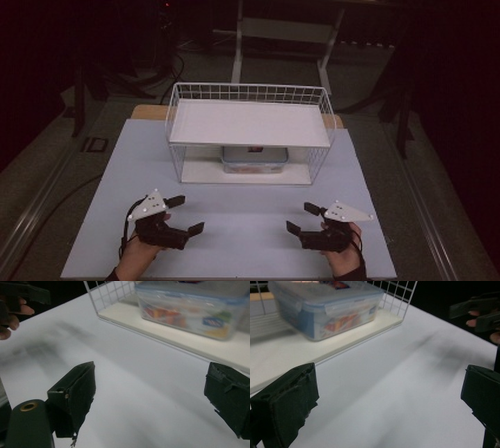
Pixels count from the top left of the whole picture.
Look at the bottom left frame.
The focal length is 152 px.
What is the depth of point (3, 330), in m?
0.266
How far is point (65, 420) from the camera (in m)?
0.067
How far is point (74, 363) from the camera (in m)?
0.281
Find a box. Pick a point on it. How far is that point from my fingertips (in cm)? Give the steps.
Where the fingertips would meet: pixel (147, 373), depth ≈ 11.2 cm
Box: pixel (200, 309), depth ≈ 22.2 cm
Ahead = object depth - fingertip depth = 22.2 - 11.2 = 11.0 cm
Right of the fingertips ≈ 8.7 cm
Down from the fingertips ≈ -8.8 cm
Total distance = √(ahead² + right² + down²) = √(11.0² + 8.7² + (-8.8)²) = 16.6 cm
